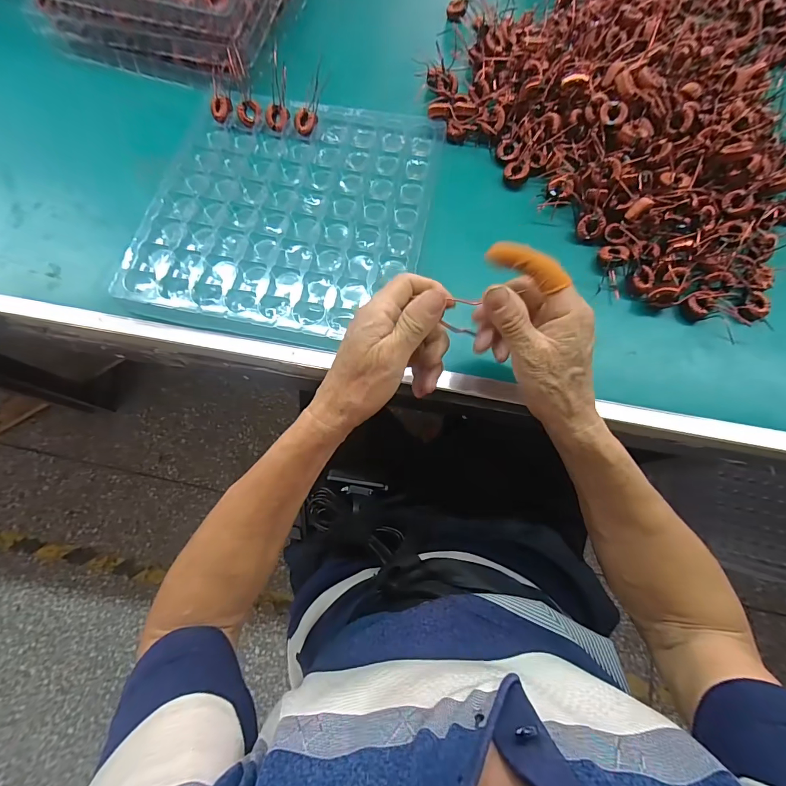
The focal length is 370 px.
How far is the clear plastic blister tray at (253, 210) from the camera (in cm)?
39.9
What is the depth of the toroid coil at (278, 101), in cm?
43.3
